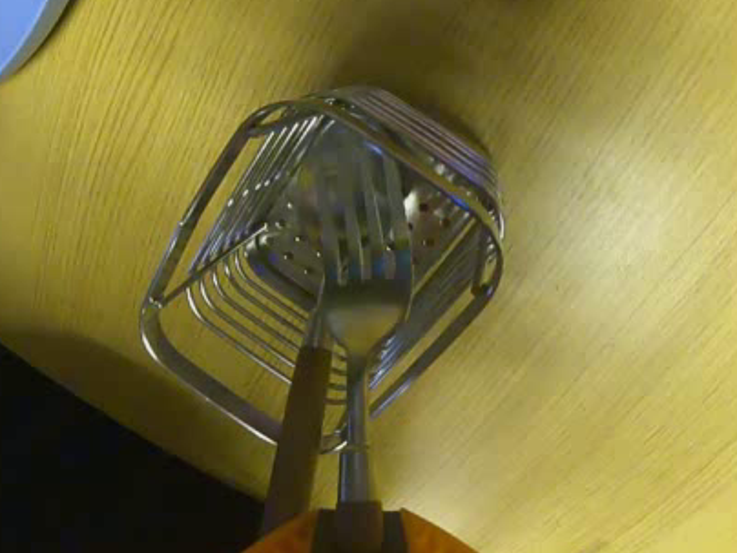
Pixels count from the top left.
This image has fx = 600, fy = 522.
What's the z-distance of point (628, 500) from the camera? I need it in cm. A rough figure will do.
27
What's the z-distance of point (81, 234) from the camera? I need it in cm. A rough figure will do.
28
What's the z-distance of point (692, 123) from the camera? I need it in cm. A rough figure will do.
19
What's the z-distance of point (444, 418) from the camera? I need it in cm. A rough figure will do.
27
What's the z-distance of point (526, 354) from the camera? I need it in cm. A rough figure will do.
25
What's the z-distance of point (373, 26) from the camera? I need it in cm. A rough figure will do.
21
